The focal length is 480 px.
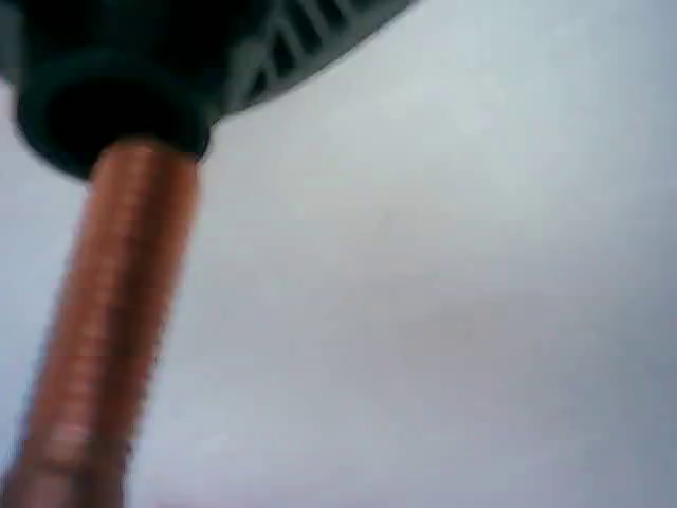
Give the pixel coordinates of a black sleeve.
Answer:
[107, 101]

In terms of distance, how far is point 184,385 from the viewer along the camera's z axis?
0.224 meters
